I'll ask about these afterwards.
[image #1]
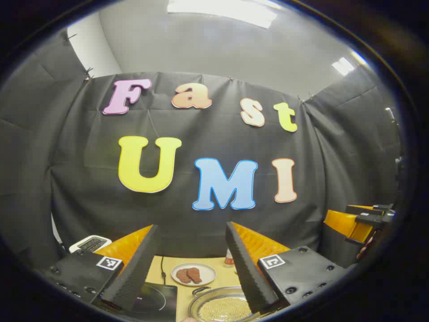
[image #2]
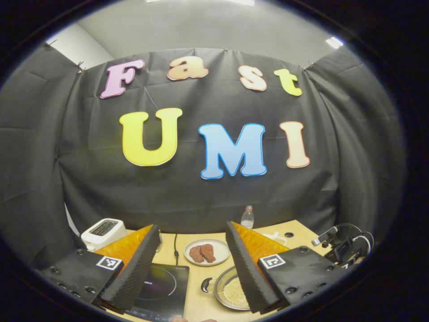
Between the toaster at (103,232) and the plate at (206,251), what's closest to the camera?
toaster
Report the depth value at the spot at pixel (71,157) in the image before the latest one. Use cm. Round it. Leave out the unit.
55
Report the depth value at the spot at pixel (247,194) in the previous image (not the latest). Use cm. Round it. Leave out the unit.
76
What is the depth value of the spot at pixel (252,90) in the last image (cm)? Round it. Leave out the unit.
70
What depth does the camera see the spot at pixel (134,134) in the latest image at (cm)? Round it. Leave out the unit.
64
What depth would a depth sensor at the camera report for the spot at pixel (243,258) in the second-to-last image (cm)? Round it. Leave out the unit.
8
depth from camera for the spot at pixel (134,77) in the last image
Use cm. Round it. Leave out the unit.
61
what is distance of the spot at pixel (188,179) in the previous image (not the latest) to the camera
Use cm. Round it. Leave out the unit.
70
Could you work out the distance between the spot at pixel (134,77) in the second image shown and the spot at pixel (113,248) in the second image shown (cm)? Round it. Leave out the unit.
92
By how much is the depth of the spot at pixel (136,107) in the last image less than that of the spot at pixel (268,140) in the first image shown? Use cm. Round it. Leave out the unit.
20
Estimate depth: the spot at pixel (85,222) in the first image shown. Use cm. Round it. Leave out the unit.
53
